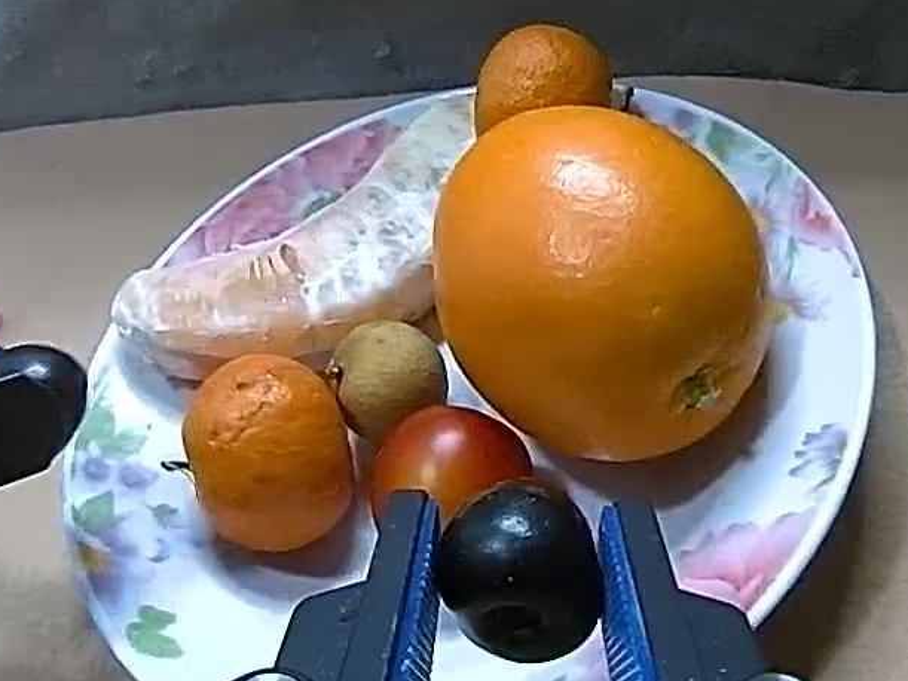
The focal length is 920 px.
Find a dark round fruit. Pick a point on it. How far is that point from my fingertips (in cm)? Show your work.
Where the fingertips would meet: at (512, 544), depth ≈ 12.9 cm
Dark round fruit: at (514, 556), depth ≈ 10.7 cm
Ahead = object depth − fingertip depth = 10.7 − 12.9 = -2.2 cm
Right of the fingertips ≈ 0.0 cm
Down from the fingertips ≈ -0.5 cm
Total distance = √(ahead² + right² + down²) = √((-2.2)² + 0.0² + (-0.5)²) = 2.3 cm
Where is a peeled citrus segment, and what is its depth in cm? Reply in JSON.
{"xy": [292, 295], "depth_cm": 21.0}
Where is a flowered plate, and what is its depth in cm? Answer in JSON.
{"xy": [185, 610], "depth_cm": 16.6}
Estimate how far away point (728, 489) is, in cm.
16.1
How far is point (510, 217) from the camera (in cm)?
16.1
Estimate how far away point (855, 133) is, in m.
0.245
